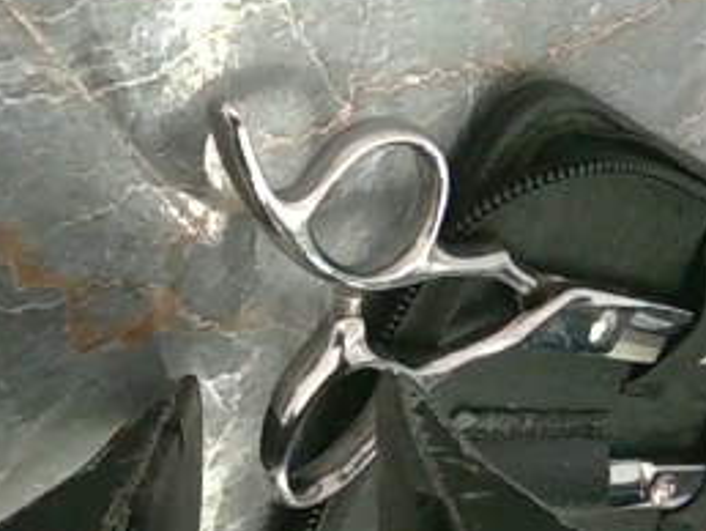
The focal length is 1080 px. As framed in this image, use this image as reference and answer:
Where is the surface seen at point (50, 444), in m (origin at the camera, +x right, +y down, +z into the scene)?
(-0.040, 0.024, 0.140)

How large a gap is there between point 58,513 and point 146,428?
1.01 inches

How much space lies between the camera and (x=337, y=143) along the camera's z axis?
149 mm

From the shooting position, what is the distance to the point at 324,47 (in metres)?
0.144

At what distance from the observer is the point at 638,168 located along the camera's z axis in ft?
0.608

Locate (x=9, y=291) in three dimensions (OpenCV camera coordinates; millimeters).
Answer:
(-41, 3, 126)

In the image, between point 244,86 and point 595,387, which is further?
point 595,387

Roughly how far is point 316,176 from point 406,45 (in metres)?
0.023

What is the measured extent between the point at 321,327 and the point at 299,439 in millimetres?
18

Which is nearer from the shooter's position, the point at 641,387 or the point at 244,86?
the point at 244,86

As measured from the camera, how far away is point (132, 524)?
93 millimetres

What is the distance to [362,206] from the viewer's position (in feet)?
0.532

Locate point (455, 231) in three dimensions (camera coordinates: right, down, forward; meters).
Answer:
(0.015, -0.005, 0.160)

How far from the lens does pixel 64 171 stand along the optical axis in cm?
12.5

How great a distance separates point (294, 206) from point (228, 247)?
0.42 inches

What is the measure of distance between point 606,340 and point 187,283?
95mm

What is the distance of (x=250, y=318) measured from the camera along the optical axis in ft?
0.510

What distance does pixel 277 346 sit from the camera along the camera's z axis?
161 mm

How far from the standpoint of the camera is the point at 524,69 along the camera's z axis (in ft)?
0.571

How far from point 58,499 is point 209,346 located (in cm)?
5.5
